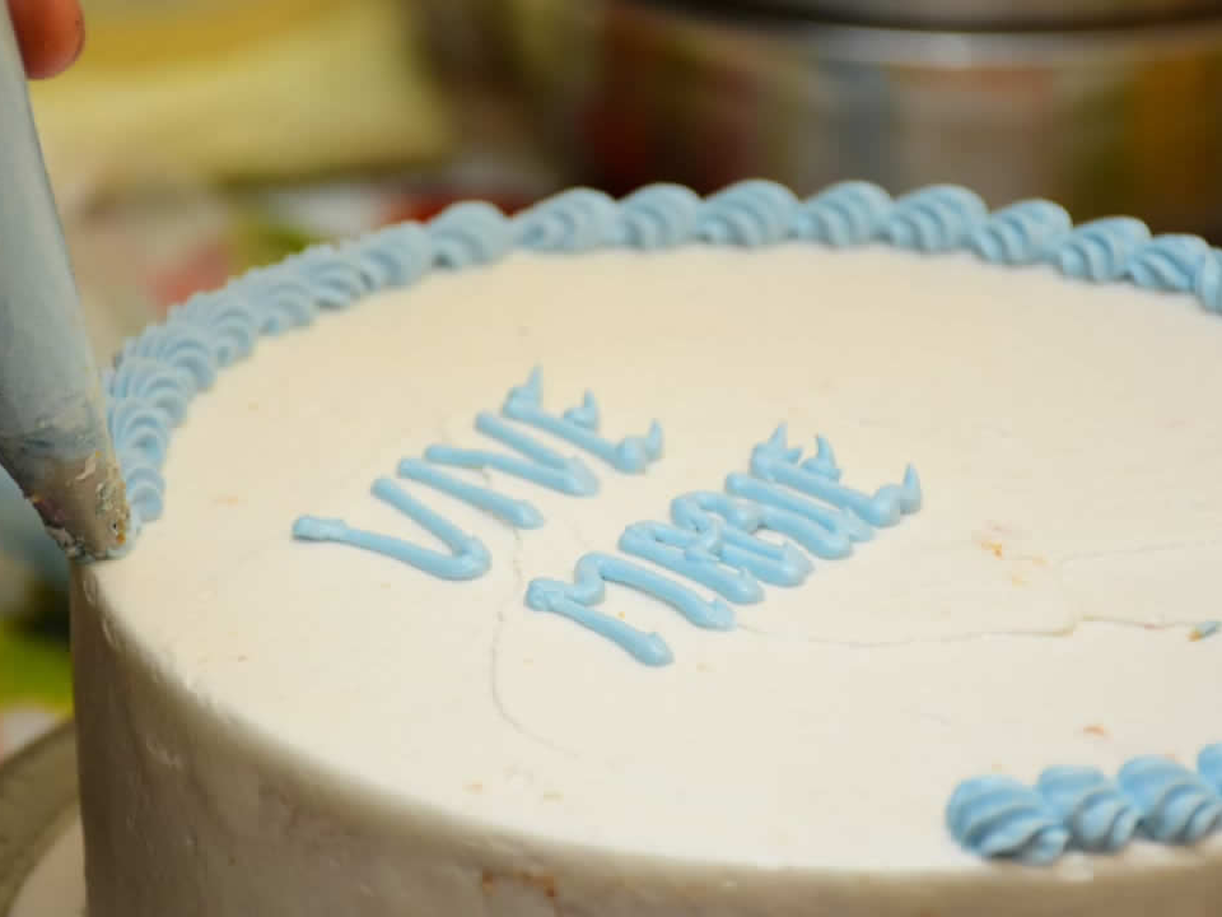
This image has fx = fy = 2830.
Prompt: Range to the metal piping tip (millimeters)? A rough figure will do. Answer in a sentence.
Response: Looking through the camera, the metal piping tip is about 595mm away.

Prompt: Is point (744, 595) out past 900mm from the camera?
Response: No.

Prompt: How far away does point (988, 735) sit from the point where this was shot (millimeters)? A rough figure will do. Tell me briefly.
Response: Looking through the camera, point (988, 735) is about 551mm away.

Prompt: What depth would a depth sensor at the camera report for point (859, 690) (millimeters)? A rough figure will do. Answer in a sentence.
Response: Relative to the camera, point (859, 690) sits at a depth of 562mm.

Prompt: Tell me how far into the scene point (239, 534) sits, measured from the camera. (Unit: millimeters) A rough figure will do. Tell me briefly.
Response: In this image, the depth of point (239, 534) is roughly 617mm.

Prompt: If you measured straight from the metal piping tip at (84, 508) to point (744, 595) with a ruler, what would you get (millimeters)? A rough figure will do. Answer in a sentence.
Response: The distance from the metal piping tip at (84, 508) to point (744, 595) is 139mm.

Prompt: Find the distance between point (859, 690) and point (988, 735). (Unit: millimeters) A rough figure will do. Tell me briefly.
Response: Point (859, 690) and point (988, 735) sit about 27mm from each other.

